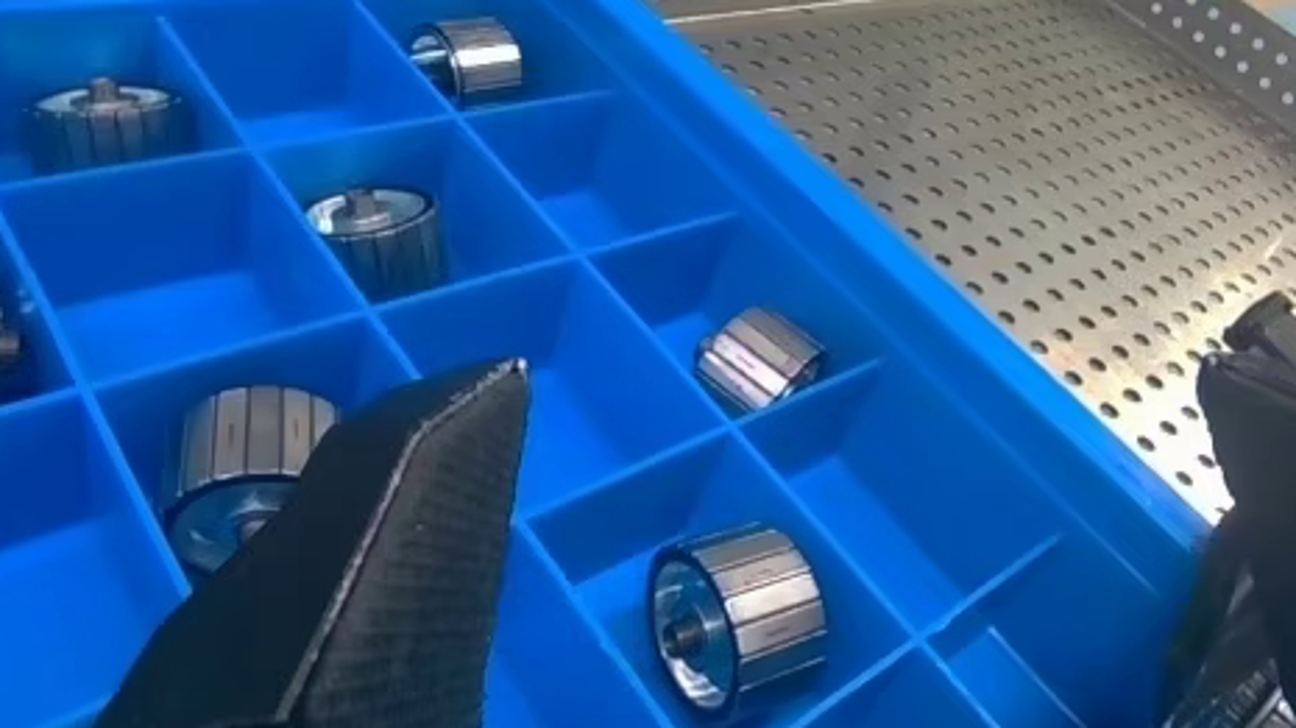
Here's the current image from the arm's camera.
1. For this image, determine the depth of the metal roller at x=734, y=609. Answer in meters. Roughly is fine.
About 0.19 meters
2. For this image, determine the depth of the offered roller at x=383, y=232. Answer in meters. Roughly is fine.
About 0.24 meters
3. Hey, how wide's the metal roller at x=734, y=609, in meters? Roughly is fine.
About 0.03 meters
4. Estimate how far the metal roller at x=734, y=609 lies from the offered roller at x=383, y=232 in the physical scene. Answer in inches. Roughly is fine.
About 4 inches
